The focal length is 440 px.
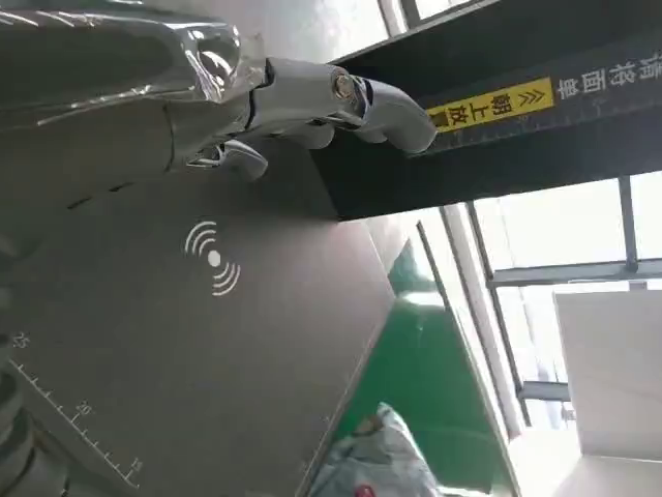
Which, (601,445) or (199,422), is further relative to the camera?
(601,445)

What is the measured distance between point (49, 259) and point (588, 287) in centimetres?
312.8

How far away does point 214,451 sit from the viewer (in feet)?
0.979

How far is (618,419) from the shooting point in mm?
3098

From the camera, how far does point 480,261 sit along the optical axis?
3.365 m

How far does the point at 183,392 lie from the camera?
0.927 feet

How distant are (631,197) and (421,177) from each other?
2509mm

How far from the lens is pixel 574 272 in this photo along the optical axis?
283.1cm

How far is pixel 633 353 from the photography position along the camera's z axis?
2.812 m

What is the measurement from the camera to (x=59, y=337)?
219mm

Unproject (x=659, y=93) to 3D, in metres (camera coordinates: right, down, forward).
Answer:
(0.213, -0.100, 0.287)

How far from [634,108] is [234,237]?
29.6cm

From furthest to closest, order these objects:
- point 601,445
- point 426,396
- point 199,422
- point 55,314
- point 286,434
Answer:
point 601,445 → point 426,396 → point 286,434 → point 199,422 → point 55,314

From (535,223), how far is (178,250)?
294.6 centimetres

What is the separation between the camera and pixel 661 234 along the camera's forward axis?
2.411 m

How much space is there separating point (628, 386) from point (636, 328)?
48.7 cm

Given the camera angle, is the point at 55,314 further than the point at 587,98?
No

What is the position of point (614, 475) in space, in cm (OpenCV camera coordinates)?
(203.2, 162.8, 314.5)

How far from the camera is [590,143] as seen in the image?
321 millimetres

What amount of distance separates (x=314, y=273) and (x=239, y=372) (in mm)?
136

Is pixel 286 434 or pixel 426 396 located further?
pixel 426 396

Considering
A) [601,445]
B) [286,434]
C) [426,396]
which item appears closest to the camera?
[286,434]

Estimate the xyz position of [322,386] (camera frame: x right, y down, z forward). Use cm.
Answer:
(-0.9, 13.4, 42.8)
